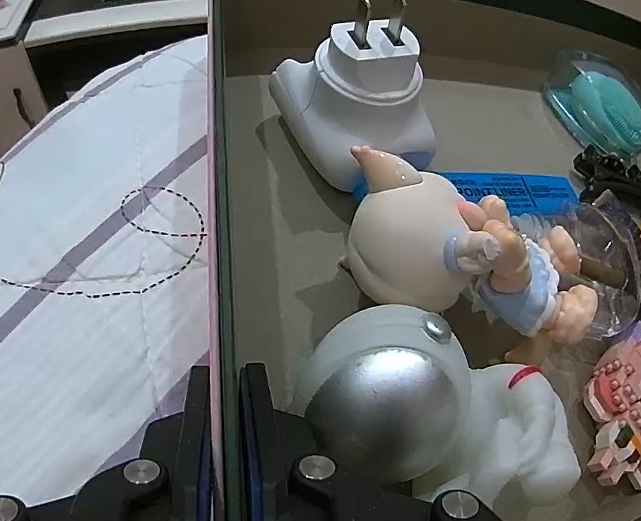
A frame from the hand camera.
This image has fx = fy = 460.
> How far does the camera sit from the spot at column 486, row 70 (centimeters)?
22.9 centimeters
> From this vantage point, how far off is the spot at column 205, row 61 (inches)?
8.2 inches
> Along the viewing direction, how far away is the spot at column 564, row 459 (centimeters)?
8.5 centimeters
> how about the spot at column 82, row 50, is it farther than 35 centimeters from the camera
Yes
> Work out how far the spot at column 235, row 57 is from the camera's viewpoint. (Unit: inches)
7.9 inches
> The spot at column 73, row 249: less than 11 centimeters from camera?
No
